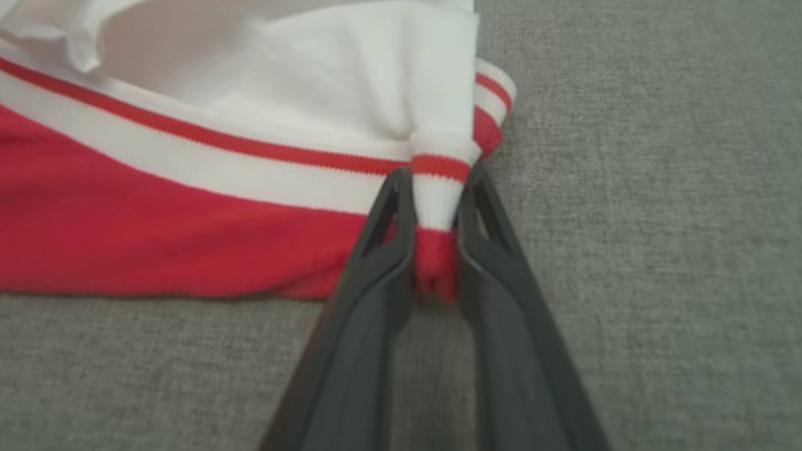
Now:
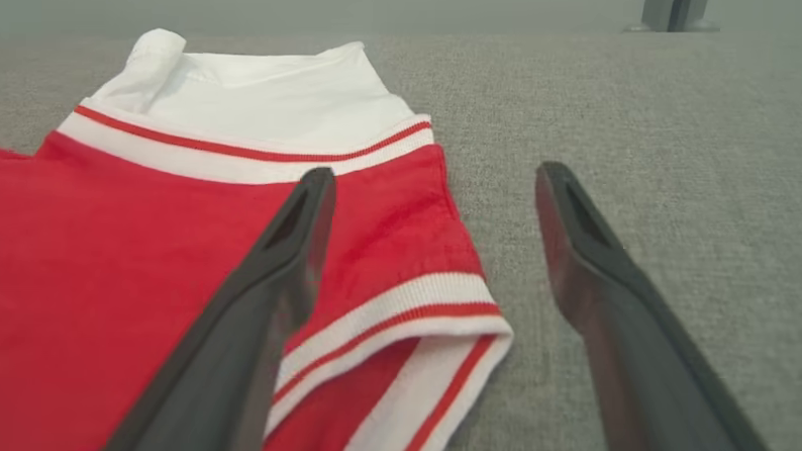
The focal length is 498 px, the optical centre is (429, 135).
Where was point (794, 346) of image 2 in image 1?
out of view
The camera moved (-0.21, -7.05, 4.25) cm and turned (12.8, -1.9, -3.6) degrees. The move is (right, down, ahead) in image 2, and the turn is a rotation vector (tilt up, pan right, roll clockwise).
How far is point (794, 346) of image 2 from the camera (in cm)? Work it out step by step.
Match in image 1: out of view, so can't triangulate
Depth ≈ 12.4 cm
